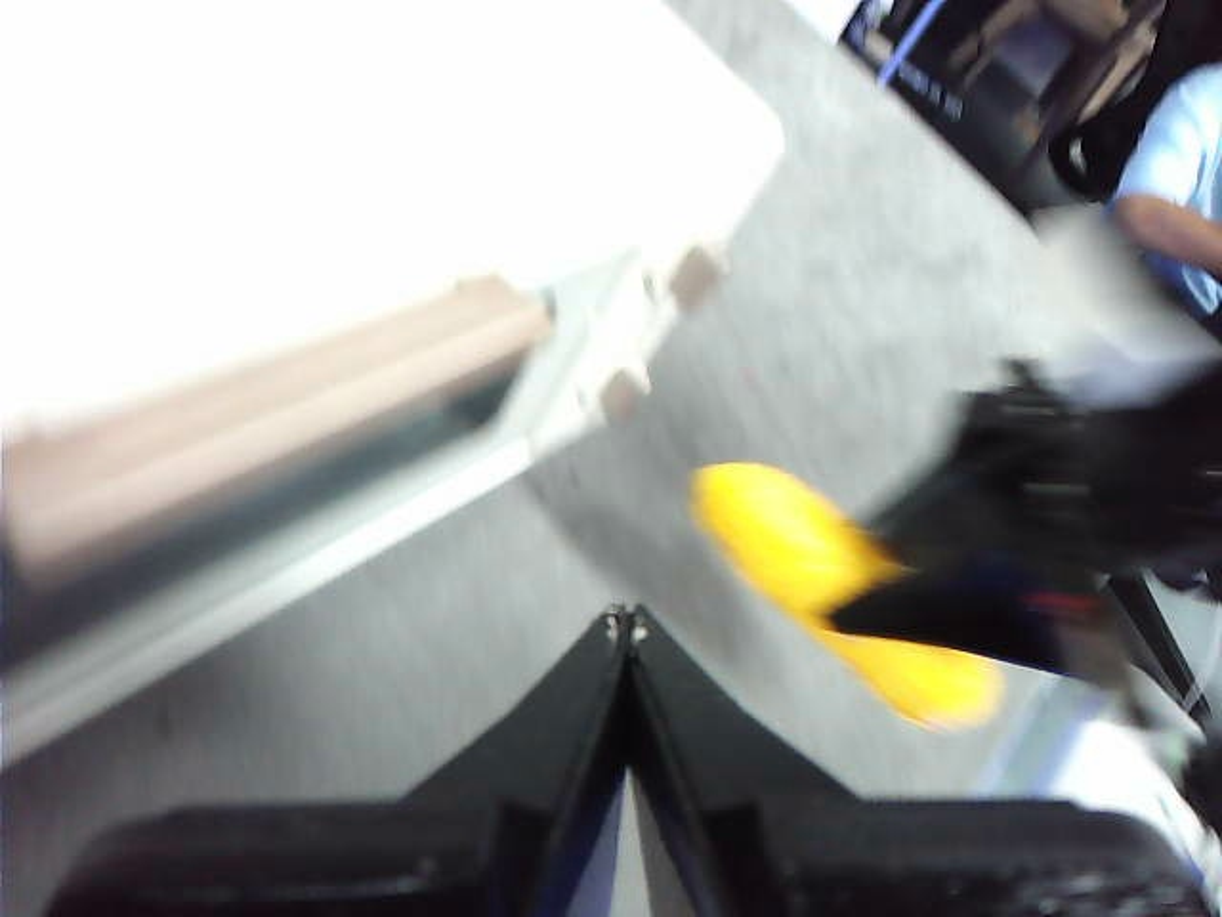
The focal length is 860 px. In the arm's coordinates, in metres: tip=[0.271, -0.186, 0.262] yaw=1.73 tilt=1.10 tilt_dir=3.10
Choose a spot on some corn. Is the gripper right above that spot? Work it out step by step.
Corn: pixel (785, 533)
Going straight down, the gripper lands: below the image
Error right in the image ≈ 0.099 m
Error up in the image ≈ 0.118 m
Image right, in the arm's axes = (cos(yaw), sin(yaw)) = (cos(1.73), sin(1.73)) = (-0.159, 0.987)
Image up, in the arm's axes = (-sin(yaw), cos(yaw)) = (-0.987, -0.159)
Move = error right × image right + error up × image up = 0.099 × (-0.159, 0.987) + 0.118 × (-0.987, -0.159) = (-0.132, 0.079) m
Goal = tip + move = (0.271, -0.186) + (-0.132, 0.079) = (0.139, -0.107) m
Length of the move = √((-0.132)² + 0.079²) = 0.154 m
Lined up (within 0.02 m)? 0.154 ≥ 0.02, so no
